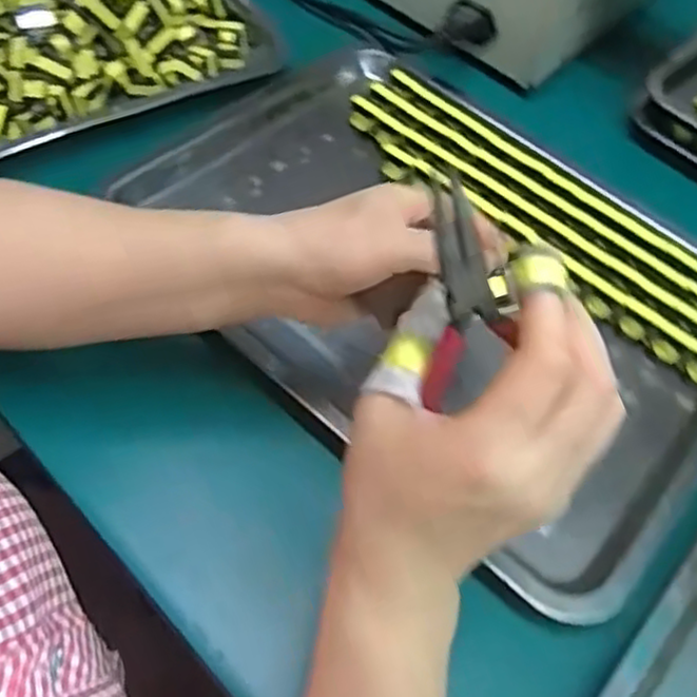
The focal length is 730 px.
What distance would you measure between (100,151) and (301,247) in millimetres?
232

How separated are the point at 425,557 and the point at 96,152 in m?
0.372

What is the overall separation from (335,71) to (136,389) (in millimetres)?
299

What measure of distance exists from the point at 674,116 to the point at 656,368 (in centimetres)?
22.4

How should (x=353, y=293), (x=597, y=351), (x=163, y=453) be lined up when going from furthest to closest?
(x=163, y=453) > (x=353, y=293) > (x=597, y=351)

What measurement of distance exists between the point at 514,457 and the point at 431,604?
6.8 cm

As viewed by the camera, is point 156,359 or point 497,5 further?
point 497,5

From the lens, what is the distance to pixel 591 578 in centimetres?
37.6

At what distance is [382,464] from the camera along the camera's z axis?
25.7 centimetres

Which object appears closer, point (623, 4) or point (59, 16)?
point (59, 16)

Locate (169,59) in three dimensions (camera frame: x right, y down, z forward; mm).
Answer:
(-132, -213, 535)

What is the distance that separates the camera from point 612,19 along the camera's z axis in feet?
2.029

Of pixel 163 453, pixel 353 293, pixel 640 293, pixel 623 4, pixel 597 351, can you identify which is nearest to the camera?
pixel 597 351

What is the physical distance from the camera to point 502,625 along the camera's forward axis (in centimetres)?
38.7

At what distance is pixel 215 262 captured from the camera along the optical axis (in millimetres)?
343

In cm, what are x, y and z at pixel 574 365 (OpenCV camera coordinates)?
(7.5, 0.6, 24.1)

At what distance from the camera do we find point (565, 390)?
0.786 feet

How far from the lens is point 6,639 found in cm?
25.8

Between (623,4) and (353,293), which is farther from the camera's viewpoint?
(623,4)

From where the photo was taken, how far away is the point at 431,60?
0.603 metres

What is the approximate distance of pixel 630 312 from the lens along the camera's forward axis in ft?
1.526

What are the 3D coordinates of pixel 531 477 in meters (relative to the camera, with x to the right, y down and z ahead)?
(0.061, 0.042, 0.241)

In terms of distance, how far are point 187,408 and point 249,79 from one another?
10.84 inches
